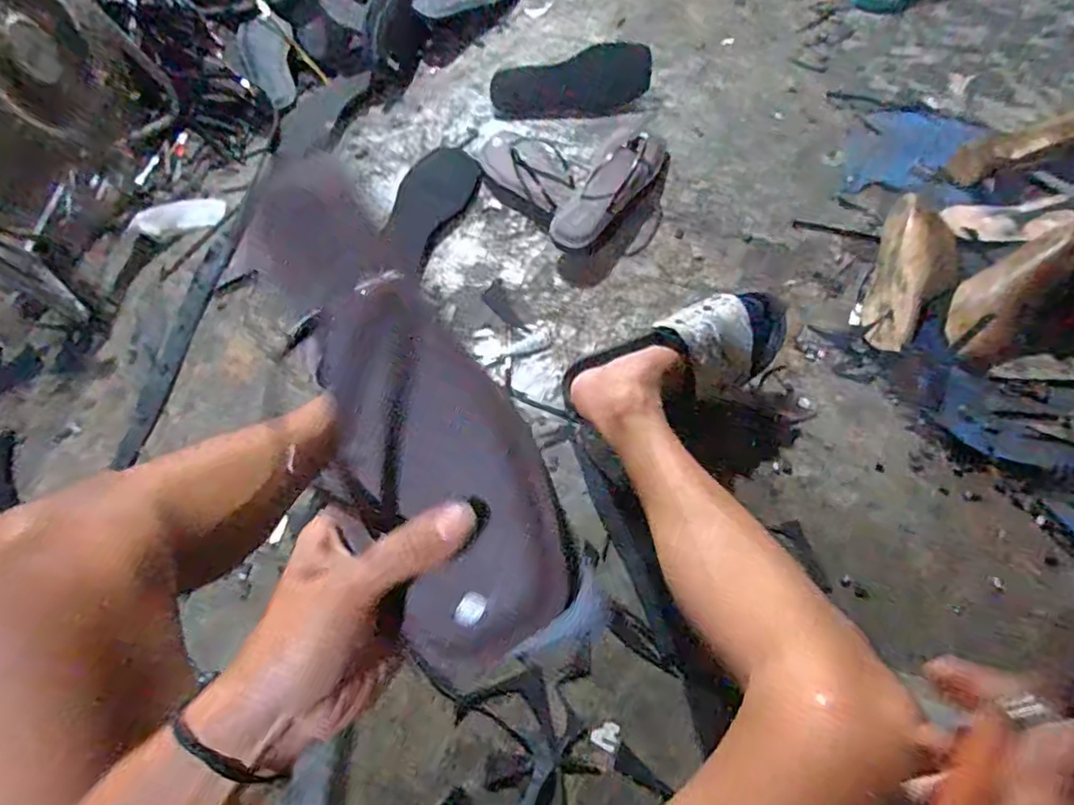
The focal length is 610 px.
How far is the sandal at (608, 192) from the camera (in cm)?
86.3
